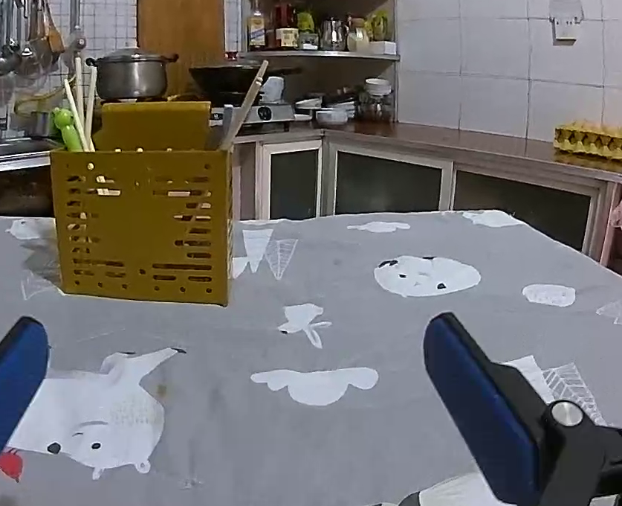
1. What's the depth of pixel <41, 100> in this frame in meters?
Maybe 1.37 m.
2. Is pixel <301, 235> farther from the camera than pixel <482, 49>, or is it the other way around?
Pixel <482, 49>.
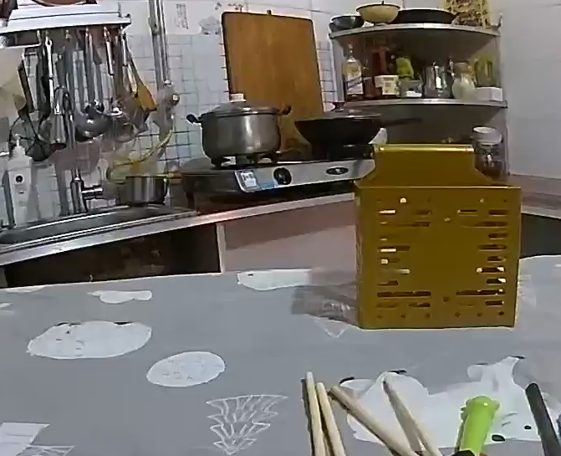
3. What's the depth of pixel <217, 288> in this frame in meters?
Maybe 0.60 m.
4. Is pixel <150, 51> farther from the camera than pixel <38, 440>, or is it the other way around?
Pixel <150, 51>.
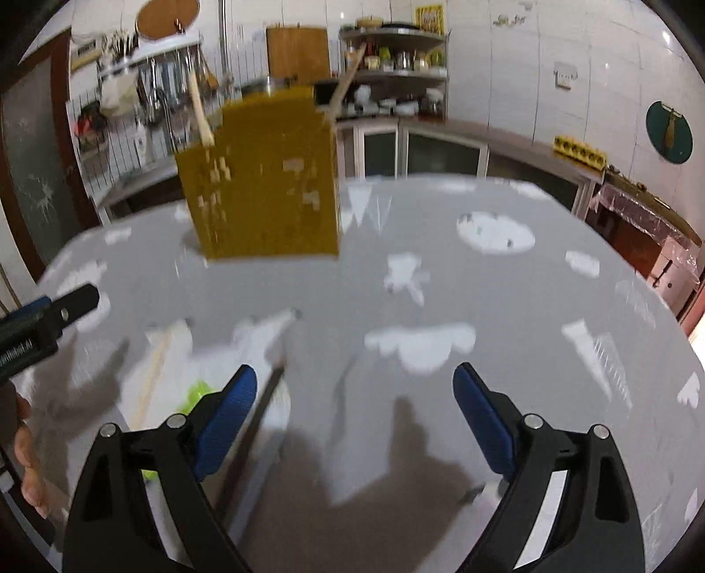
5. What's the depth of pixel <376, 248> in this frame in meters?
Maybe 0.28 m.
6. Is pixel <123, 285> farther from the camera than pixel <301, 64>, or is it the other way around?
Pixel <301, 64>.
